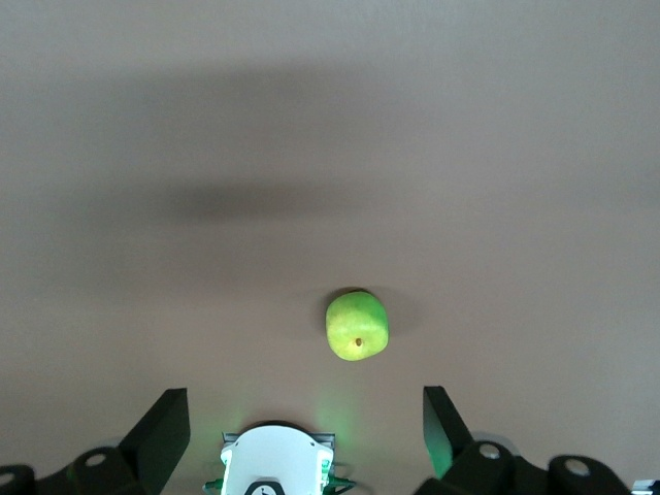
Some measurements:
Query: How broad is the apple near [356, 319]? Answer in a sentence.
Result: To fit around the apple near [356, 319], the fingers should spread 7.1 centimeters.
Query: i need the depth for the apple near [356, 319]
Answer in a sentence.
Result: The camera is separated from the apple near [356, 319] by 46.4 centimeters.
